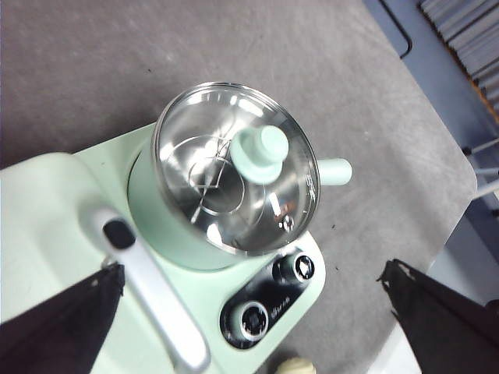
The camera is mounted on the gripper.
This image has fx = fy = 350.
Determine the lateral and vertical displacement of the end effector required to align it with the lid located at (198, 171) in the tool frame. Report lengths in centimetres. Go 5.3 centimetres left and 2.9 centimetres down.
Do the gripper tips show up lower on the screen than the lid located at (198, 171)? Yes.
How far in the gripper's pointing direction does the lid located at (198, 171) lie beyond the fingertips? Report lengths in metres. 0.203 metres.
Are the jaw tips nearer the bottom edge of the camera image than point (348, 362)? No.
